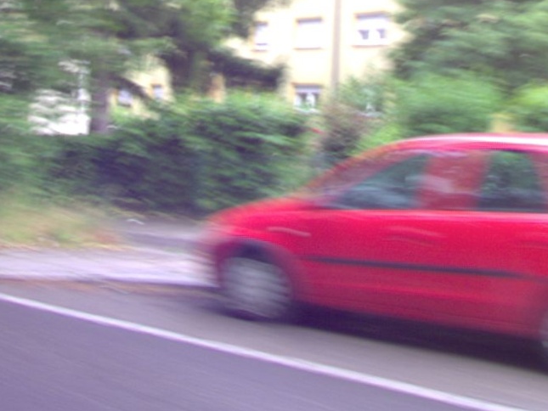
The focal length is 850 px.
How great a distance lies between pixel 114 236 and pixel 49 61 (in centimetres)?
239

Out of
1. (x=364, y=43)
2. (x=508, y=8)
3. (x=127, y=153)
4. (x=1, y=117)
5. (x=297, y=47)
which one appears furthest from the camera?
(x=297, y=47)

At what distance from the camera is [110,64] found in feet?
37.4

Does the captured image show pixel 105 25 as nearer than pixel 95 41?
Yes

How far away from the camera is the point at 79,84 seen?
1115cm

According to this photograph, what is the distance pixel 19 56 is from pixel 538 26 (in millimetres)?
8587

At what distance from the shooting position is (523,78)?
14.7 metres

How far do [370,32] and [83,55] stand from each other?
25390mm

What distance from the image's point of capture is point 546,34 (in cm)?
1344

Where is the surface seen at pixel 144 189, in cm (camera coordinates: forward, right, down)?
(1605, -249, -29)

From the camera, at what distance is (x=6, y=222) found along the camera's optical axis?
32.0ft

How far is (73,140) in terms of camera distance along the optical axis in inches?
654

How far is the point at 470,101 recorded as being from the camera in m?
13.1

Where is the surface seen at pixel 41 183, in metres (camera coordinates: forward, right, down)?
(11.40, -3.19, -0.28)

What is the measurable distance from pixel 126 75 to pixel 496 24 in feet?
25.2

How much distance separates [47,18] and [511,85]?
9381mm

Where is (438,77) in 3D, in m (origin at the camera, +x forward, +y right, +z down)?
(13.55, 2.57, -1.98)

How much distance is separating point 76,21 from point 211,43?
830cm

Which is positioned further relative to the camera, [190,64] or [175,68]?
[175,68]

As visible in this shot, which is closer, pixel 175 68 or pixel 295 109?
pixel 295 109

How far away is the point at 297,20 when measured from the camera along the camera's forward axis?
119 feet

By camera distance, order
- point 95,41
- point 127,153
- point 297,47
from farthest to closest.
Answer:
point 297,47 → point 127,153 → point 95,41

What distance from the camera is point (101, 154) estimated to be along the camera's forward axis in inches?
646
